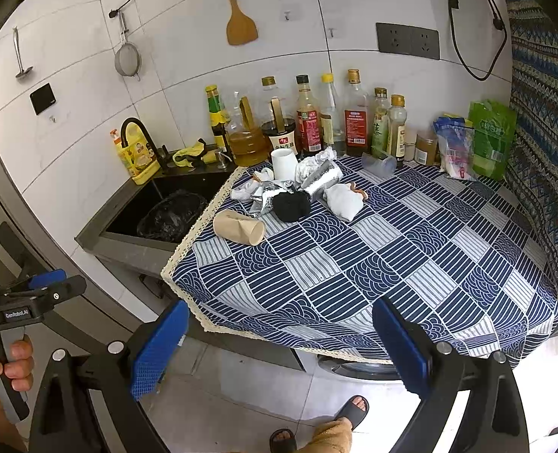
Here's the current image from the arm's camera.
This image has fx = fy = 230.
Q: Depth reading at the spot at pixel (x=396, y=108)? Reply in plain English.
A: From where the picture was taken, the spot at pixel (x=396, y=108) is about 46.1 centimeters away.
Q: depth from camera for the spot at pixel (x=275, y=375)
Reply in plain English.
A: The z-distance from the camera to the spot at pixel (x=275, y=375) is 100.1 centimeters.
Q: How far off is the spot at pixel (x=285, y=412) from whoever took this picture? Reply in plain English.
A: The distance between the lens and the spot at pixel (x=285, y=412) is 84.8 centimeters.
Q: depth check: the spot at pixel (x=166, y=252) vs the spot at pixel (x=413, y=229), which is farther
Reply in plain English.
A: Given the spot at pixel (x=166, y=252) and the spot at pixel (x=413, y=229), the farther one from the lens is the spot at pixel (x=166, y=252).
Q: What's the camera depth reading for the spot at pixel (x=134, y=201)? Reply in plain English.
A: The camera is separated from the spot at pixel (x=134, y=201) by 75.8 centimeters.
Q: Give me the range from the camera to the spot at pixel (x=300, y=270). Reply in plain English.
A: The depth of the spot at pixel (x=300, y=270) is 38.8 centimeters.
